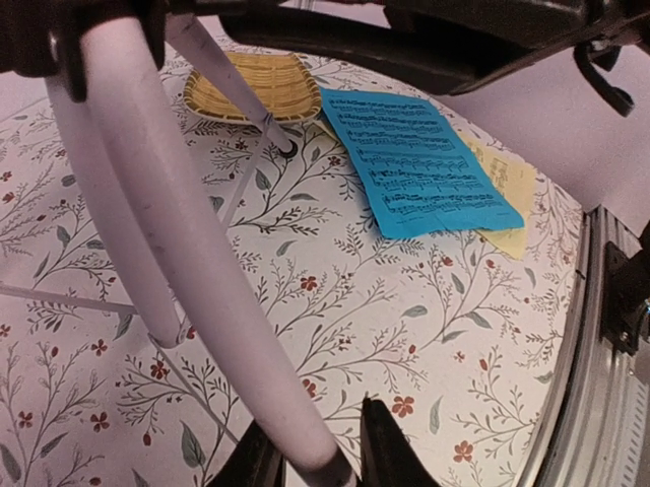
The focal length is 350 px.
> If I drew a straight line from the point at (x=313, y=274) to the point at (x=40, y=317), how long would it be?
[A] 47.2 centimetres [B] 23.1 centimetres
B
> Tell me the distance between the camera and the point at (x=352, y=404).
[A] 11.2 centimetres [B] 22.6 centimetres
B
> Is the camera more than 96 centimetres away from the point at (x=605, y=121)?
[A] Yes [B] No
B
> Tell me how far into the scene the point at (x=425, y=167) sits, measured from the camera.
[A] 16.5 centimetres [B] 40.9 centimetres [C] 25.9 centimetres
B
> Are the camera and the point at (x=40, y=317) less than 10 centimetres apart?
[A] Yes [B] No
B
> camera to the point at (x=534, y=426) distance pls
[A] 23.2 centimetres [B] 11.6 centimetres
A
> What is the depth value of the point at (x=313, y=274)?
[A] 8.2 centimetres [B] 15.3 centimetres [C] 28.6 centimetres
C
